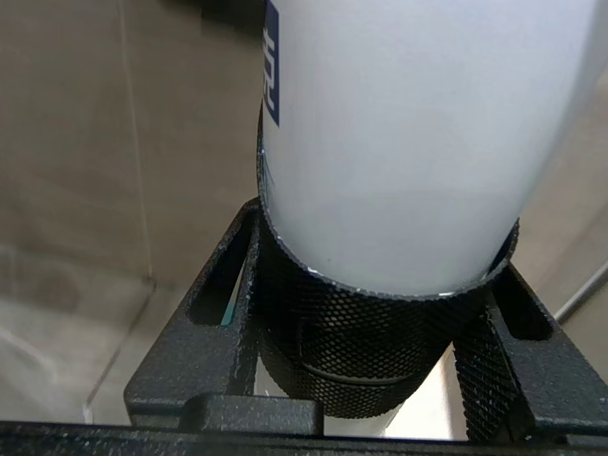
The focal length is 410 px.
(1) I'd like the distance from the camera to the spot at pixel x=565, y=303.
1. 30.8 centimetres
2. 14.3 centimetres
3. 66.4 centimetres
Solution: 1
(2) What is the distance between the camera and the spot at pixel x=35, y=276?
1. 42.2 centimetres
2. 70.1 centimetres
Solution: 1
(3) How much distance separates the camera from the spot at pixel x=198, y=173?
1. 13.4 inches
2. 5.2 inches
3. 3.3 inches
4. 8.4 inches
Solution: 1
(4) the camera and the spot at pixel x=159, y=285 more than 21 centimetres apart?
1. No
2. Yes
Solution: 2
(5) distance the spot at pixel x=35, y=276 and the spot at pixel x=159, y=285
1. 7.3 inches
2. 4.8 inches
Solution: 2
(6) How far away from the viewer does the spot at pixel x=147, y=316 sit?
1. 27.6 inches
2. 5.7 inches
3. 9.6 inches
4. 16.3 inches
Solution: 4
